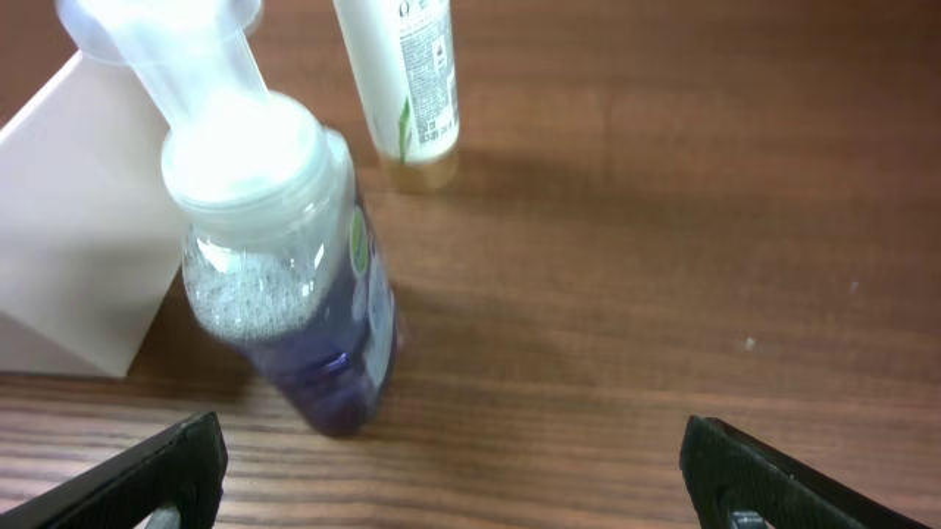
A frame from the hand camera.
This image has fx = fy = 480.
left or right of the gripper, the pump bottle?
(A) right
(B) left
(B)
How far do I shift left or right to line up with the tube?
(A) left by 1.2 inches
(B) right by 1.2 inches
(A)
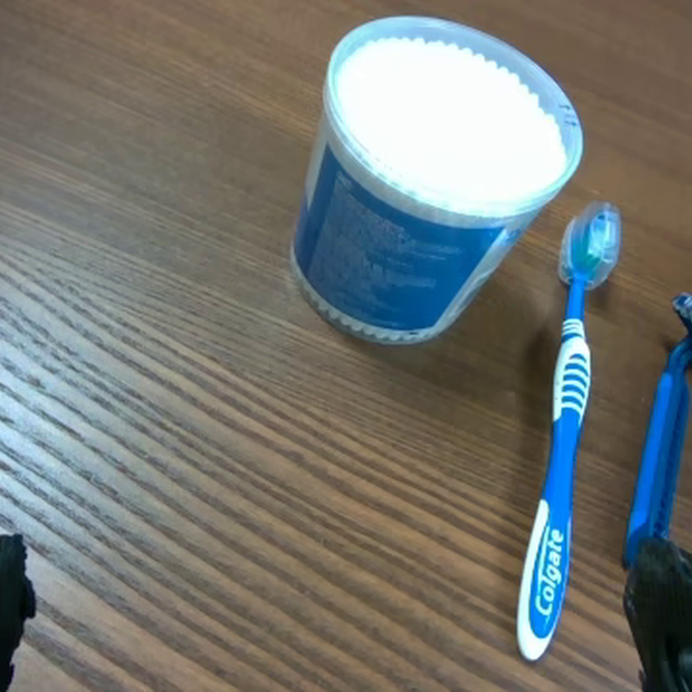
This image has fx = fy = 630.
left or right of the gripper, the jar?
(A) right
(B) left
(A)
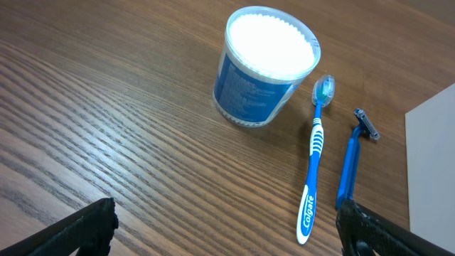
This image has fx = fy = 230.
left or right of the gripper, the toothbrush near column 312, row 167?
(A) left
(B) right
(B)
